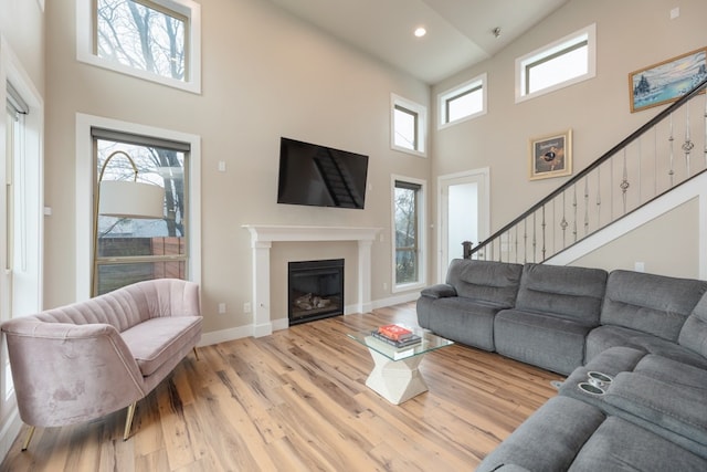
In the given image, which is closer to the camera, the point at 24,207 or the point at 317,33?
the point at 24,207

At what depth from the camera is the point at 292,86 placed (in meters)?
4.12

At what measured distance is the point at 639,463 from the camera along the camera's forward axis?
1021mm

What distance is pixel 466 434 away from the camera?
6.16ft

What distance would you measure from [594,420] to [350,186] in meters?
3.74

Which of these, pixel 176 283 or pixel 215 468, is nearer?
pixel 215 468

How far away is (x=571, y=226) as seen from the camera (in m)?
4.19

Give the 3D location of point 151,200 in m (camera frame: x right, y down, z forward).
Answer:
(-1.60, -0.28, 2.42)

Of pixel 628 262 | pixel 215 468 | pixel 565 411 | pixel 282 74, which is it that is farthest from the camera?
pixel 282 74

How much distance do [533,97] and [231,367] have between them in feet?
17.5

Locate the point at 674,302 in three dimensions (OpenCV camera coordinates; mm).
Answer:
(2411, 498, 2293)

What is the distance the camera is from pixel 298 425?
198 centimetres

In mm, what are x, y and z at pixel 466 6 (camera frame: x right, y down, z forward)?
(1533, -3112, 4133)

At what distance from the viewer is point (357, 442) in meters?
1.81

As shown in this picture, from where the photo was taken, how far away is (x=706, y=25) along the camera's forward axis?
325 centimetres

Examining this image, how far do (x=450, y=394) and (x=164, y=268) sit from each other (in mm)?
3074

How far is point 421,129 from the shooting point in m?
5.88

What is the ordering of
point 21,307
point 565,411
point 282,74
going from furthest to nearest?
point 282,74, point 21,307, point 565,411

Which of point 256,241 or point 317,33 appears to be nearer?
point 256,241

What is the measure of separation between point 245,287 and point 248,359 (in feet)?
3.14

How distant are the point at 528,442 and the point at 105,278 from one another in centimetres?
361

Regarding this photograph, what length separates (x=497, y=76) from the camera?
16.4 ft

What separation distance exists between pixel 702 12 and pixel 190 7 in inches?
218
